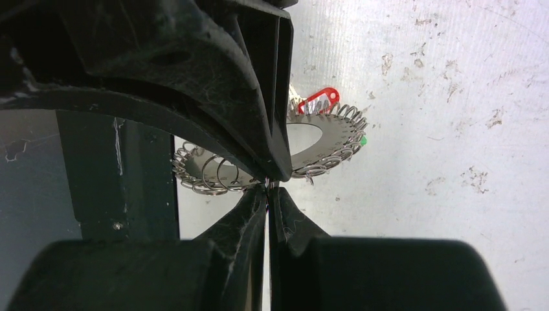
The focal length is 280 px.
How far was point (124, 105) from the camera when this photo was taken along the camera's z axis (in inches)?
2.95

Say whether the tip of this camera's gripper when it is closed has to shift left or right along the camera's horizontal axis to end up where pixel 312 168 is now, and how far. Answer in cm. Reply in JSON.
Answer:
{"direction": "right", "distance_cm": 2.6}

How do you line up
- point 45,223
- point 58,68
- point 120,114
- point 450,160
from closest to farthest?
1. point 58,68
2. point 120,114
3. point 450,160
4. point 45,223

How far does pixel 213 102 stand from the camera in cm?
8.3

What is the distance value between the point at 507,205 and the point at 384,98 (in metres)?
0.20

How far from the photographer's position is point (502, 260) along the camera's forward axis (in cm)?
34.7

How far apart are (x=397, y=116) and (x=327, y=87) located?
0.272ft

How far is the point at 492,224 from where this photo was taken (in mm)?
334

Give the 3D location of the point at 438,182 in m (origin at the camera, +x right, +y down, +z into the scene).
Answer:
(0.191, 0.032, 0.322)

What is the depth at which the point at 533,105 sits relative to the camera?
0.29 meters

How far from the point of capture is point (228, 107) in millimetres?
87

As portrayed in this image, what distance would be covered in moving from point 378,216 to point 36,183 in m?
0.43

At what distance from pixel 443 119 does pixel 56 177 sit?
458 mm

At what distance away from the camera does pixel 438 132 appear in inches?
12.00

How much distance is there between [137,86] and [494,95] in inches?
13.70

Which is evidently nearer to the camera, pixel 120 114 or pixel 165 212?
pixel 120 114

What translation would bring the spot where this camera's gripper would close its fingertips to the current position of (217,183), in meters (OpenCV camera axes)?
(-0.030, -0.001, 0.019)

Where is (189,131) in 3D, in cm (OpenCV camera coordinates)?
(-2.9, -0.8, 9.7)

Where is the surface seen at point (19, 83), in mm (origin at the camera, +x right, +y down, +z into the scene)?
(-47, -13, 51)

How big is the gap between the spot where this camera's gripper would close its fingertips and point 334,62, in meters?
0.19

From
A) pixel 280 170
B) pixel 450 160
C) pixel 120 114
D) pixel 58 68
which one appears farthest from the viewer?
pixel 450 160

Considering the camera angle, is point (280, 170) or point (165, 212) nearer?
point (280, 170)

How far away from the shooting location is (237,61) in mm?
65

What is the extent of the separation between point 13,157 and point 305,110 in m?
0.36

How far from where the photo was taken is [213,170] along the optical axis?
0.17 m

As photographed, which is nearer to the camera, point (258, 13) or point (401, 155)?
point (258, 13)

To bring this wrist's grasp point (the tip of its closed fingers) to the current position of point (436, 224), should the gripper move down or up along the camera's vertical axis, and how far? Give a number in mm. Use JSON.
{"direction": "down", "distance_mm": 66}
